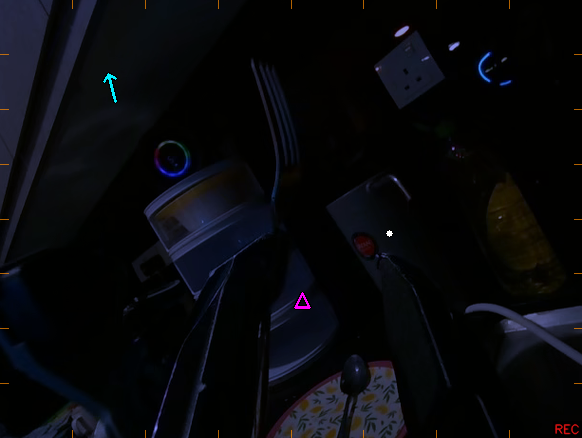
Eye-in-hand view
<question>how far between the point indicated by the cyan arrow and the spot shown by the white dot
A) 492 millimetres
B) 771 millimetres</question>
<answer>A)</answer>
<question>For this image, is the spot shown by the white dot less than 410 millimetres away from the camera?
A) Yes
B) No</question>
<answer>B)</answer>
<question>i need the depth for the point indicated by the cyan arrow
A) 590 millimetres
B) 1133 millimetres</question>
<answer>A)</answer>
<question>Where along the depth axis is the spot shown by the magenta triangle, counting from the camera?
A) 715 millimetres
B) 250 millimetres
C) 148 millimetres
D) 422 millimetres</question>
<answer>A)</answer>
